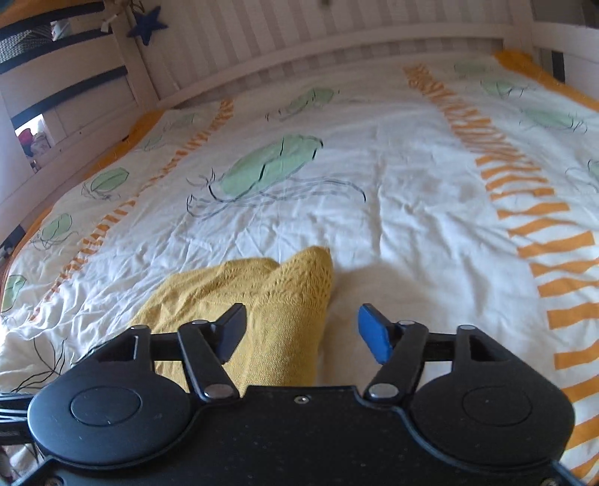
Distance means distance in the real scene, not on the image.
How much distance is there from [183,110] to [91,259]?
99.3cm

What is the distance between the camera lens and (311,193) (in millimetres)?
390

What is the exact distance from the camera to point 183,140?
37.15 inches

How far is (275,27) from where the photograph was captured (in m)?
0.949

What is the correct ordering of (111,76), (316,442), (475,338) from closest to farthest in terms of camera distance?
(316,442), (475,338), (111,76)

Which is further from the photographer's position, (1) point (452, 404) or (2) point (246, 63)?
(2) point (246, 63)

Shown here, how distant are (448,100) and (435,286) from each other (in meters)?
0.590

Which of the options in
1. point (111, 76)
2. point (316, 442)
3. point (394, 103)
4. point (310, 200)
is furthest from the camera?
point (111, 76)

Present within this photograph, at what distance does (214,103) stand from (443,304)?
4.308ft

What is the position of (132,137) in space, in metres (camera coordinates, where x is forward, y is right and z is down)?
(1.054, -0.794, -0.499)

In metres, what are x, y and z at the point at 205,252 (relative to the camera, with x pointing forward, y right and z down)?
(0.367, -0.134, 0.010)

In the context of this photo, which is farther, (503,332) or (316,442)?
(503,332)

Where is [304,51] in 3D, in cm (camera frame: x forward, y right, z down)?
(98.1, 0.6, -82.0)

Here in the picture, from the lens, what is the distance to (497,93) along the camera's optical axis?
51.8 cm

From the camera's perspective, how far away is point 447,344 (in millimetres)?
81

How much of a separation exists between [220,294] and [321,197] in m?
0.200

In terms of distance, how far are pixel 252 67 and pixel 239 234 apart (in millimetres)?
1061

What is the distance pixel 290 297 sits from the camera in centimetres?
17.9

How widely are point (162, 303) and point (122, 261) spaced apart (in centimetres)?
24.0

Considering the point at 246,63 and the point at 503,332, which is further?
the point at 246,63

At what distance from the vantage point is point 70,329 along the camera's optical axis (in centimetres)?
28.7

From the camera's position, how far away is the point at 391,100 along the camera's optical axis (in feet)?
2.130

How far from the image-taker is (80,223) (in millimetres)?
589
